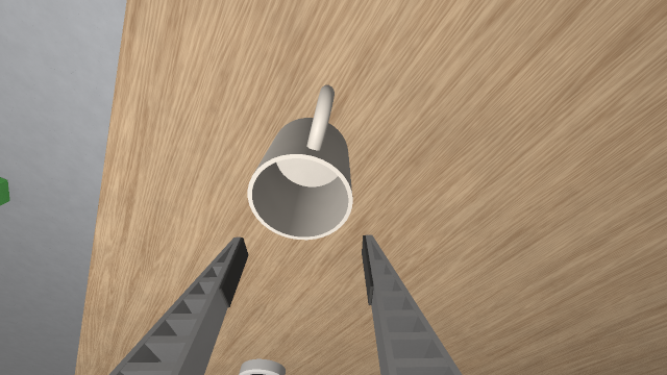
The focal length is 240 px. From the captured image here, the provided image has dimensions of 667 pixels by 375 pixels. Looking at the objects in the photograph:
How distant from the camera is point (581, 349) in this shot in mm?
433

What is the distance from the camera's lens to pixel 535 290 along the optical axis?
344mm

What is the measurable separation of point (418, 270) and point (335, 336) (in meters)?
0.209

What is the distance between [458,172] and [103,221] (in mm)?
401

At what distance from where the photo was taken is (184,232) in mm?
293

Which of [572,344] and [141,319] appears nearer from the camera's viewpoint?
[141,319]

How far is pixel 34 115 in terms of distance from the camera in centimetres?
99.3

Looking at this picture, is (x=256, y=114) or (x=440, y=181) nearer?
(x=256, y=114)

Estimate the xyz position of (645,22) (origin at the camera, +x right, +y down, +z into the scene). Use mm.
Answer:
(226, -120, 176)

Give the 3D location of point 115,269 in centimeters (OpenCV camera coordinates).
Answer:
(-29.8, 11.2, 33.1)

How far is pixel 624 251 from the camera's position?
30.1 centimetres

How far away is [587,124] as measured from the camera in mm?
216

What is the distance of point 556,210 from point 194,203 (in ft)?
1.315

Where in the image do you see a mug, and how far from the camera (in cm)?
[304,183], 24.9 cm

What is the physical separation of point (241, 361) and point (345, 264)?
0.350 m

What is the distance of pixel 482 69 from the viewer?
19.4cm

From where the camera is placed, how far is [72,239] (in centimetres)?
137.2

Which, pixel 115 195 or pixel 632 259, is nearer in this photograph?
pixel 115 195
